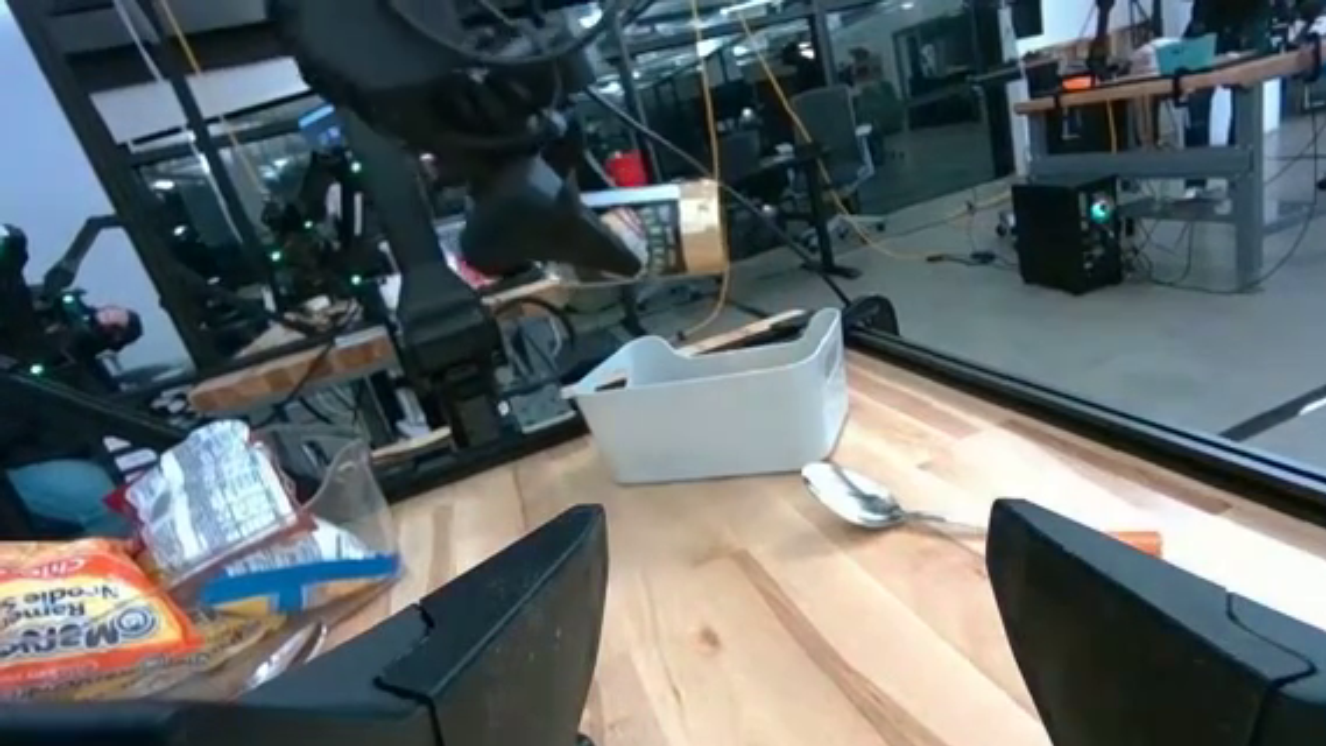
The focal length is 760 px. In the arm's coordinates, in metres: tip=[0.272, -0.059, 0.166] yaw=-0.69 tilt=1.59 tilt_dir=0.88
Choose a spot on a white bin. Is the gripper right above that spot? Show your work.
White bin: pixel (709, 399)
Where the gripper would land: below the picture
Gap right in the picture: about -0.063 m
Gap up in the picture: about 0.405 m
Picture right, in the arm's axes = (cos(yaw), sin(yaw)) = (cos(-0.69), sin(-0.69)) = (0.771, -0.637)
Picture up, in the arm's axes = (-sin(yaw), cos(yaw)) = (0.637, 0.771)
Move = gap right * picture right + gap up * picture up = -0.063 * (0.771, -0.637) + 0.405 * (0.637, 0.771) = (0.209, 0.352) m
New position = tip + move = (0.272, -0.059) + (0.209, 0.352) = (0.481, 0.293) m
Length of the move = sqrt(0.209^2 + 0.352^2) = 0.409 m
Lined up (within 0.02 m)? 0.409 >= 0.02, so no
